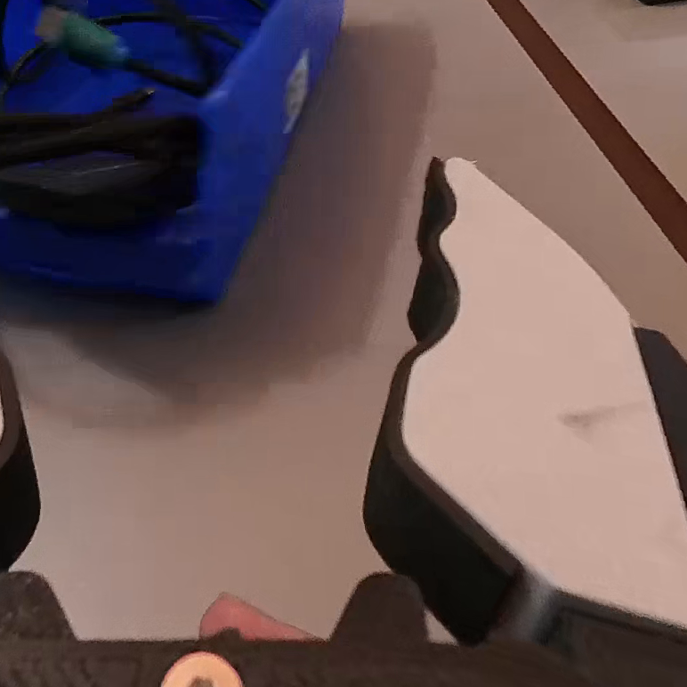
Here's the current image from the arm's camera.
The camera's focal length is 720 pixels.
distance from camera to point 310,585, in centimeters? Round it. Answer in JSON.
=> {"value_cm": 23}
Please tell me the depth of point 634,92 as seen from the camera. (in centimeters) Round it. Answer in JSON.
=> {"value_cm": 41}
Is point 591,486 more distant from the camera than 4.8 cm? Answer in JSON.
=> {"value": true}
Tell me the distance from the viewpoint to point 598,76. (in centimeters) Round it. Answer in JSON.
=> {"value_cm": 42}
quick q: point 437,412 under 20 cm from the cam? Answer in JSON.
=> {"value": true}
